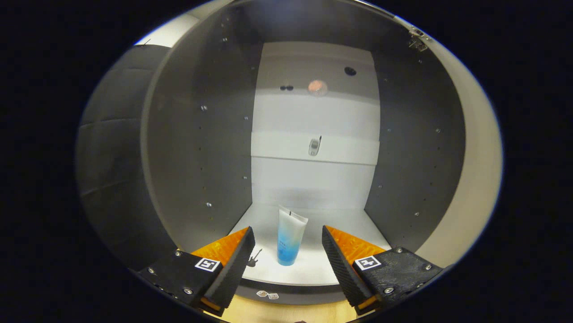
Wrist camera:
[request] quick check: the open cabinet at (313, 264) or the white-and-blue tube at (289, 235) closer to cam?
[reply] white-and-blue tube
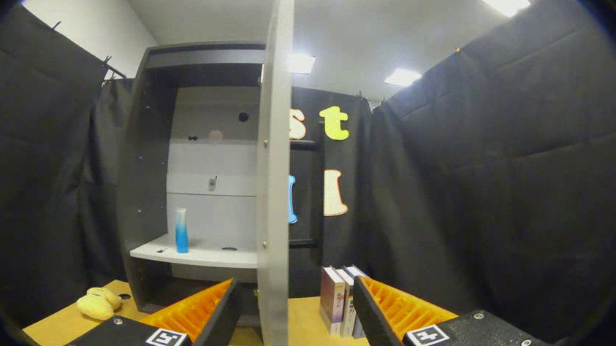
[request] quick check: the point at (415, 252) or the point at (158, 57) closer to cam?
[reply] point at (158, 57)
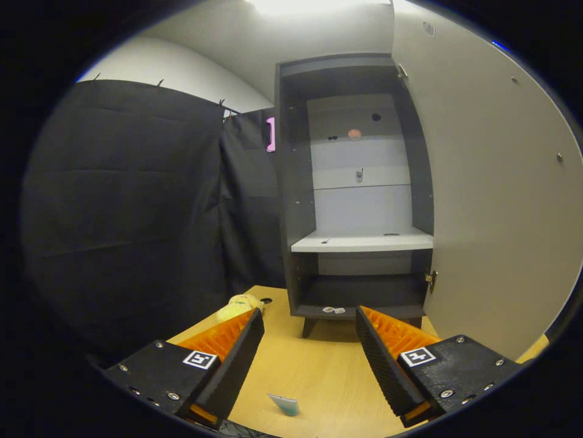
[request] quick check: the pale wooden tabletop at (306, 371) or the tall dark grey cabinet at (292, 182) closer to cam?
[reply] pale wooden tabletop
